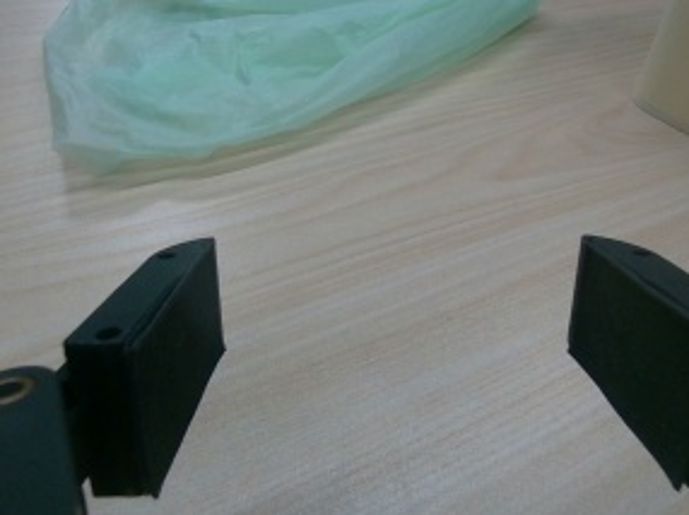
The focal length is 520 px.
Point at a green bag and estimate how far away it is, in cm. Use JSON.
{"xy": [266, 44], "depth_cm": 29.0}
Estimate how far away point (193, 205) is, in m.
0.214
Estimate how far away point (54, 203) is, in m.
0.208
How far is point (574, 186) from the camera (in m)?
0.242
